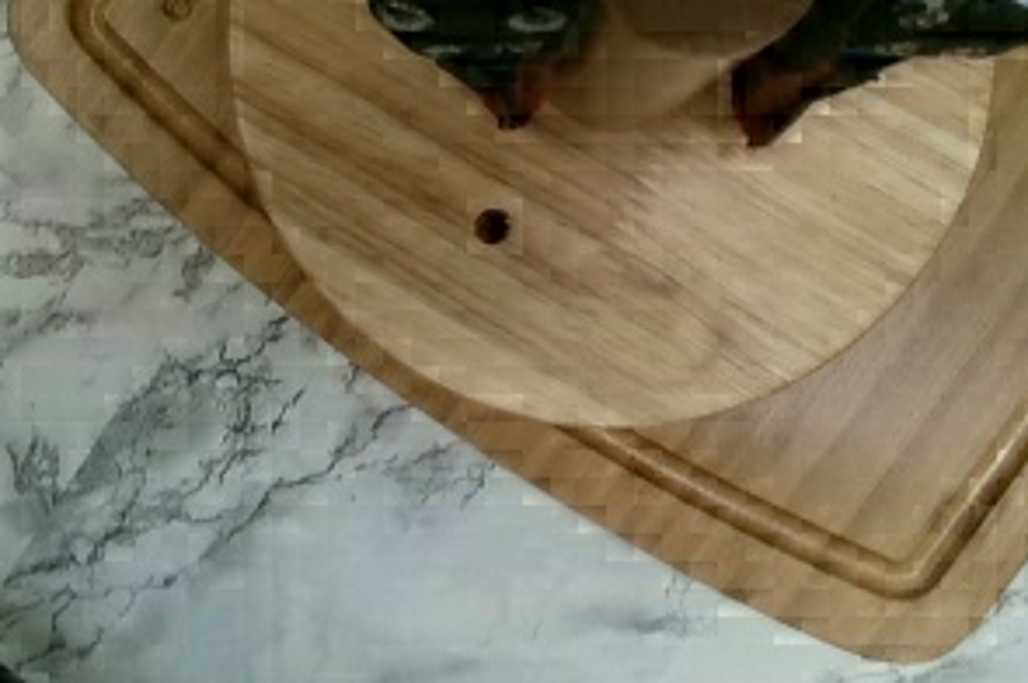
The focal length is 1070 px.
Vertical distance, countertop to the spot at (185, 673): 0 inches.
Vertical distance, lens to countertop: 11 inches.
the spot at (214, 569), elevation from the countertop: 0 inches.
